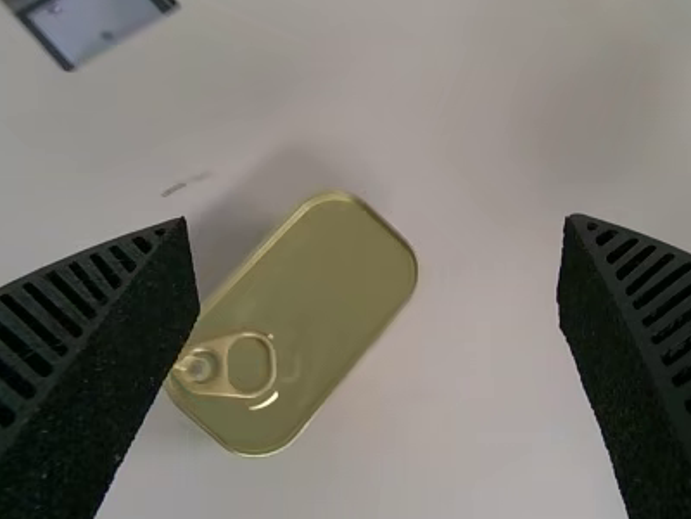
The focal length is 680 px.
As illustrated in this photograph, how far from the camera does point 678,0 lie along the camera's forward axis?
381 mm

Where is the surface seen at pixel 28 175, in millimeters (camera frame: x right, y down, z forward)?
(-130, -35, 293)

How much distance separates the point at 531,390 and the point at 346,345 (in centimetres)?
10.8

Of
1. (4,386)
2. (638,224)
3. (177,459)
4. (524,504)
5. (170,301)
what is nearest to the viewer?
(4,386)

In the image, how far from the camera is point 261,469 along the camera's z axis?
28.4cm

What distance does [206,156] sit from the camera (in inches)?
12.10

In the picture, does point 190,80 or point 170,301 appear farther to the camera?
point 190,80

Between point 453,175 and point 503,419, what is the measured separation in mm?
118

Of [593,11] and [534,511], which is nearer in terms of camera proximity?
[534,511]

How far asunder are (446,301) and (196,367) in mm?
123

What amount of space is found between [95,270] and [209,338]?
0.131 metres

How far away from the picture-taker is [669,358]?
8.9 centimetres

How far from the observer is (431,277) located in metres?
0.315

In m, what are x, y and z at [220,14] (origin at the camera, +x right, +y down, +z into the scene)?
(-0.059, -0.117, 0.324)

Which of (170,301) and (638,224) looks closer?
(170,301)

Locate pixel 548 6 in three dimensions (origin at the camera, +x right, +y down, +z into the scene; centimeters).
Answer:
(11.3, -14.2, 36.0)

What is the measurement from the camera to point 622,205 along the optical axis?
34.3 cm

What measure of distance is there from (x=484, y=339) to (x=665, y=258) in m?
0.211

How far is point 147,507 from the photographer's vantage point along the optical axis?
0.273 meters

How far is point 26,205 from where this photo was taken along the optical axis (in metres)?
0.290

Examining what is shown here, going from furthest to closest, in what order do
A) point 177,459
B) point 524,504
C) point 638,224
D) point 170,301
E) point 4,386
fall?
point 638,224 > point 524,504 > point 177,459 > point 170,301 > point 4,386

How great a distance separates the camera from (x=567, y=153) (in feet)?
1.126

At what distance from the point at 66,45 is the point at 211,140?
2.97 inches
